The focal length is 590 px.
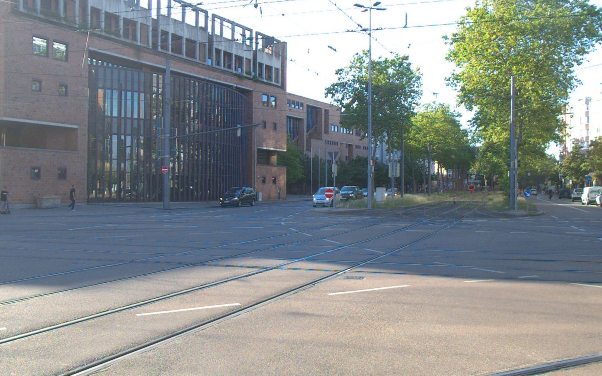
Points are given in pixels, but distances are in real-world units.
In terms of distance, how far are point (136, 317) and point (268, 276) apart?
3.62 m

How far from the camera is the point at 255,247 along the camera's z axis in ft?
53.4

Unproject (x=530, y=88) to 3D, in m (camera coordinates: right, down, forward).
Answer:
(17.47, -7.23, 44.27)

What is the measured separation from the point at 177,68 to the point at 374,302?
182 feet

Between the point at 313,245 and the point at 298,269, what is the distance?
4.90m

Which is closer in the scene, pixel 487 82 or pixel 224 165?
pixel 487 82

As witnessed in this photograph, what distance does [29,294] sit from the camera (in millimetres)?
9316

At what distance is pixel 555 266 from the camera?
39.8 feet

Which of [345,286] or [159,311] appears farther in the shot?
[345,286]

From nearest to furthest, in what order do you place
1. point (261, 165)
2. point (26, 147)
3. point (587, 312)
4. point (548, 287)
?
point (587, 312), point (548, 287), point (26, 147), point (261, 165)

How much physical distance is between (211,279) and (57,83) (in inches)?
1691

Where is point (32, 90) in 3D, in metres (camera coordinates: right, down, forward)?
(-20.77, -7.17, 45.68)

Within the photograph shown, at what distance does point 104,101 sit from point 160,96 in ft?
17.3

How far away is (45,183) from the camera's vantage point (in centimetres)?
4673

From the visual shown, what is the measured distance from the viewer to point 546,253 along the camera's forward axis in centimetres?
1451

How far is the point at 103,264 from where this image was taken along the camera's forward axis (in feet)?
41.8

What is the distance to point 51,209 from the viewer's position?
46.1 m

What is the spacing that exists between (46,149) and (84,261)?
41.3 metres

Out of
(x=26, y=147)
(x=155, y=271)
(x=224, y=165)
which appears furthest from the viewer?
(x=224, y=165)

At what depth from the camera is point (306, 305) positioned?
8137 mm

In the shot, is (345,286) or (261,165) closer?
(345,286)

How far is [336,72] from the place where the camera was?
52.4 metres

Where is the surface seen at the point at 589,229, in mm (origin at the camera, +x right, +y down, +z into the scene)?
(10716, 1484, 21646)
